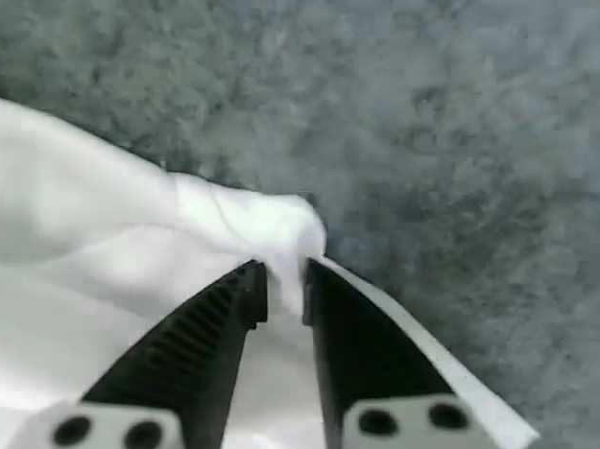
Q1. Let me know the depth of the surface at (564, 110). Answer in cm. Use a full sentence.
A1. The z-distance from the camera to the surface at (564, 110) is 8.8 centimeters.

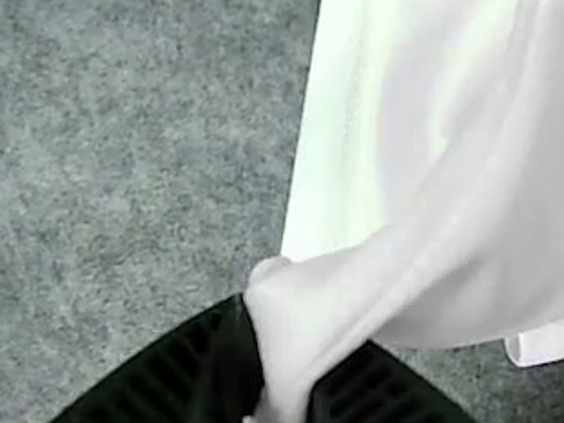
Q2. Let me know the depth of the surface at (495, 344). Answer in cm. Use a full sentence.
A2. The z-distance from the camera to the surface at (495, 344) is 17.6 centimeters.

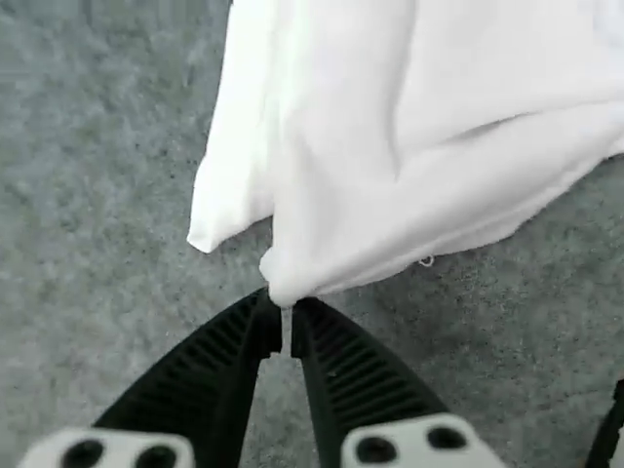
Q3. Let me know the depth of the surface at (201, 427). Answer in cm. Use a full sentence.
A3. The z-distance from the camera to the surface at (201, 427) is 8.0 centimeters.

